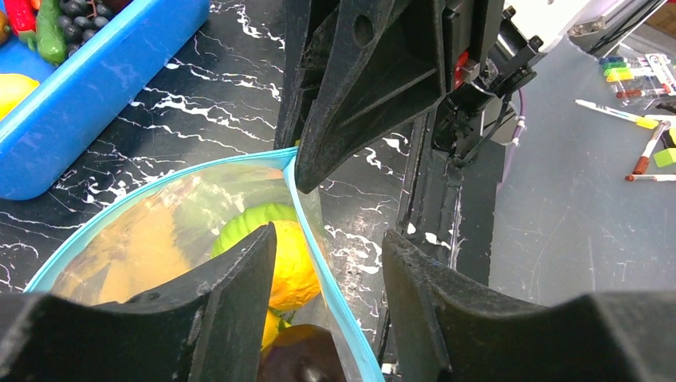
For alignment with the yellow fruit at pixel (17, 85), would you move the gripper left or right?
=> Left.
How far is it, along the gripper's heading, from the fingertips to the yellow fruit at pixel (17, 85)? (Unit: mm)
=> Around 221 millimetres.
